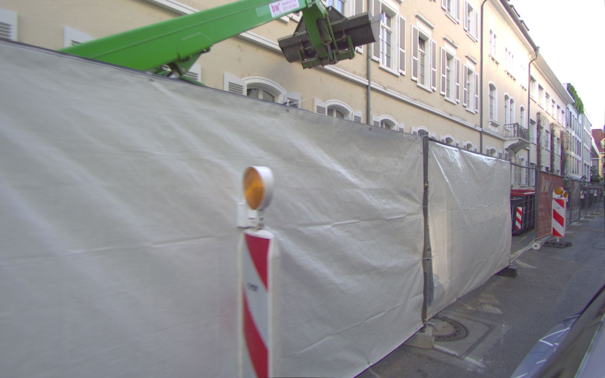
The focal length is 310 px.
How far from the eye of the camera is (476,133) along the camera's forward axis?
18.0m

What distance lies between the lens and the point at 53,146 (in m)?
1.07

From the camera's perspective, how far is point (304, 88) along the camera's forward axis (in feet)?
6.20

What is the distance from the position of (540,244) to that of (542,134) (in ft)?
94.8

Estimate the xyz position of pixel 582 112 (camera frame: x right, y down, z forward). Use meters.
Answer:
(48.58, -12.03, 53.45)

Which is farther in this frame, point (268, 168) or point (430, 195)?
point (430, 195)

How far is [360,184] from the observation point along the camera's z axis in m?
2.33

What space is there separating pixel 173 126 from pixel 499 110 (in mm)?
24483

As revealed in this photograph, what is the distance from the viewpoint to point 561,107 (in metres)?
39.9

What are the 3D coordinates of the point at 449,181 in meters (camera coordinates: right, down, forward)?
(1.58, -0.03, 3.27)

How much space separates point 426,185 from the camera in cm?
310

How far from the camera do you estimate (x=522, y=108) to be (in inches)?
985

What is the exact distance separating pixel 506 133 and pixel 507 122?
71cm

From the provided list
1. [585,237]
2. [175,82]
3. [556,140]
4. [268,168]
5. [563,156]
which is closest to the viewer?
[175,82]

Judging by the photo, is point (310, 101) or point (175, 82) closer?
point (175, 82)

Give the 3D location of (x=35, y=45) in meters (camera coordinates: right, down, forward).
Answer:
(-0.89, -0.46, 1.06)

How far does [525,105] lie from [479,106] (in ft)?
38.5

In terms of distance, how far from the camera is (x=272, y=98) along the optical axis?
1561 mm

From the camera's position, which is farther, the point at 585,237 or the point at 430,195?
the point at 585,237

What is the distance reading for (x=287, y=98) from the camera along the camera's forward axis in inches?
70.3

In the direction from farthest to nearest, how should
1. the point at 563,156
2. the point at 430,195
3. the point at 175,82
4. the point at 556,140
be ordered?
the point at 563,156
the point at 556,140
the point at 430,195
the point at 175,82

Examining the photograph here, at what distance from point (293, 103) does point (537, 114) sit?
119ft

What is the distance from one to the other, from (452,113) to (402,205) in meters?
14.6
